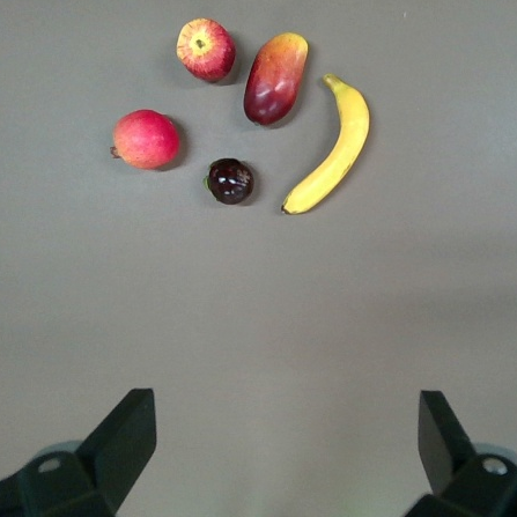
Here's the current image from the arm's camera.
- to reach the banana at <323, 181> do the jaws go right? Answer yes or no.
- Yes
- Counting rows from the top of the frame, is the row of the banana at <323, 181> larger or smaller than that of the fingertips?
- Smaller
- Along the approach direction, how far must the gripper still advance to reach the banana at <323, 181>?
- 43.0 cm
